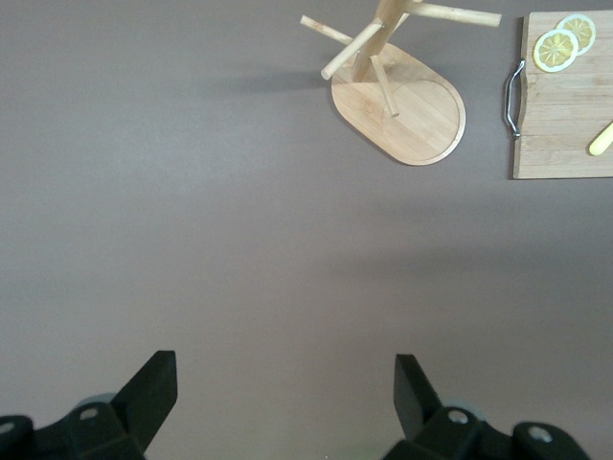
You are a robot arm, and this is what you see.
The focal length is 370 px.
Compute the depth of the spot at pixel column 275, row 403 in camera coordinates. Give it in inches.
Roughly 26 inches from the viewpoint.

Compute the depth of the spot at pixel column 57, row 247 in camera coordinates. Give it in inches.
Roughly 24 inches from the viewpoint.

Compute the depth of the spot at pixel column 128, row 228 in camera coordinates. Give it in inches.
Roughly 24 inches from the viewpoint.

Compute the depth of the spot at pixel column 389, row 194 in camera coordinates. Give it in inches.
Roughly 23 inches from the viewpoint.

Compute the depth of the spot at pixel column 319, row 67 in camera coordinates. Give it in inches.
Roughly 22 inches from the viewpoint.

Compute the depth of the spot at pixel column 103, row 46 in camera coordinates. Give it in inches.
Roughly 22 inches from the viewpoint.

